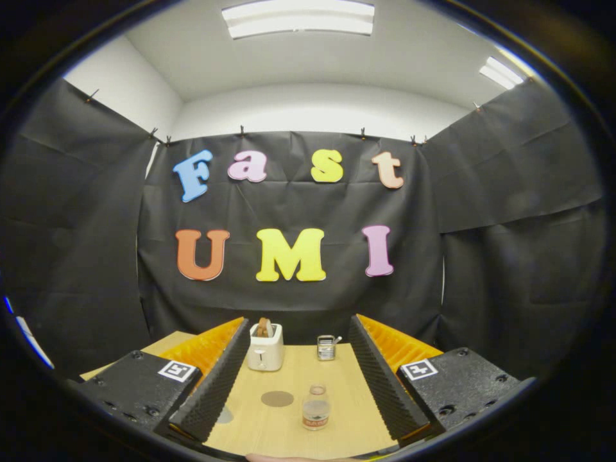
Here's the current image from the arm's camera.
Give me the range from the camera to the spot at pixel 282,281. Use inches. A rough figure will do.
40 inches
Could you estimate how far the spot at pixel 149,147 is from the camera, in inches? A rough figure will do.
42 inches
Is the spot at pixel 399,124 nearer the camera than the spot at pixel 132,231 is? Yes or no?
no
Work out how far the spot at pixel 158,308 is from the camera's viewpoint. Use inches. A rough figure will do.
36 inches
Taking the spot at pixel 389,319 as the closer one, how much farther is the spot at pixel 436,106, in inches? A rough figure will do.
22 inches
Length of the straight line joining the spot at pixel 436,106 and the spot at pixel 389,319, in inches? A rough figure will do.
93 inches
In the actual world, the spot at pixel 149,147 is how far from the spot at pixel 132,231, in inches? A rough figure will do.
28 inches
